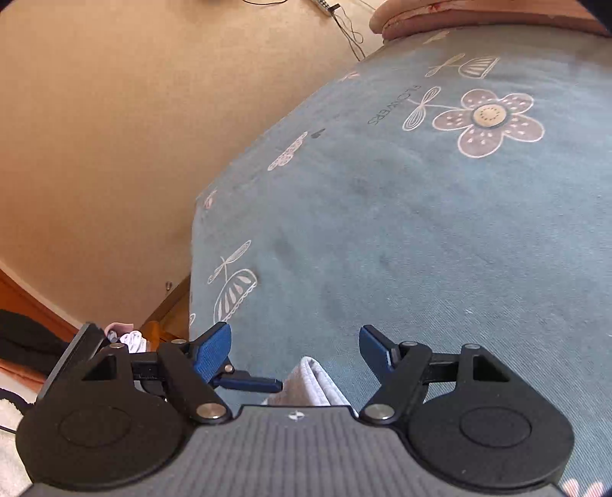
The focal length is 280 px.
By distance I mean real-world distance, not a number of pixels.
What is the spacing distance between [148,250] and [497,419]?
1803 millimetres

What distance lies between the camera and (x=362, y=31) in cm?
121.6

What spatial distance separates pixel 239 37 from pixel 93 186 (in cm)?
113.4

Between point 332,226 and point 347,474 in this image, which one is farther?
point 332,226

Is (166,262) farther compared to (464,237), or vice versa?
(166,262)

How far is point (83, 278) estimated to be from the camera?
1.503 metres

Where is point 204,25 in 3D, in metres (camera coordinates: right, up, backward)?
(-0.477, 1.219, -1.027)

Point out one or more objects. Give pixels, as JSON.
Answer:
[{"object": "sweatpants", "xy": [312, 382]}]

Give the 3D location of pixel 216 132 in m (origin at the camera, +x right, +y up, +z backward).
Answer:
(-0.429, 0.695, -1.365)

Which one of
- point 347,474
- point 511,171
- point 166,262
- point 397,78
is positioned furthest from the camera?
point 166,262

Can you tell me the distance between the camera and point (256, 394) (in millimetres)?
284

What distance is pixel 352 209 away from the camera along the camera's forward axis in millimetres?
365

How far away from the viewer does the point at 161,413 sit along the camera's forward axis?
0.170 feet

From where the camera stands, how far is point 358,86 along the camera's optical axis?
64.7 cm

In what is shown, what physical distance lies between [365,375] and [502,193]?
0.220 meters

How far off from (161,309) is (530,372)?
2.012 meters

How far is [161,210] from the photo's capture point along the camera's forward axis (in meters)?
1.486

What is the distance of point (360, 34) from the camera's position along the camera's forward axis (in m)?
1.229
